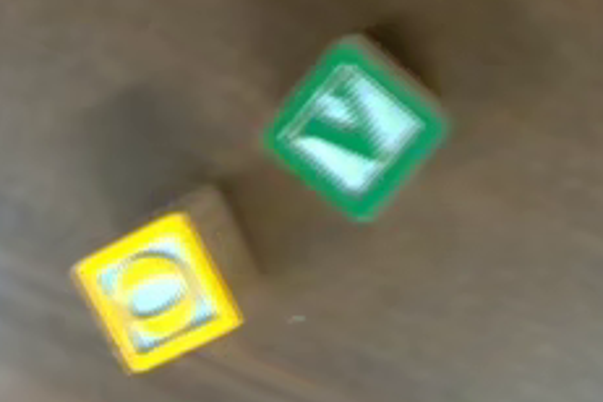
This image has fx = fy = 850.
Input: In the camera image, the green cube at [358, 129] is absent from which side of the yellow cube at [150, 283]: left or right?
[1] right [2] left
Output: [2]
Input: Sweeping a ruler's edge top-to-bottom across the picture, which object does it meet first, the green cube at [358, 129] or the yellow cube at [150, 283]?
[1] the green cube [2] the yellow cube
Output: [1]
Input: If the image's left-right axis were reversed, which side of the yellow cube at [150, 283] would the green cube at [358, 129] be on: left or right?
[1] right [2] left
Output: [2]
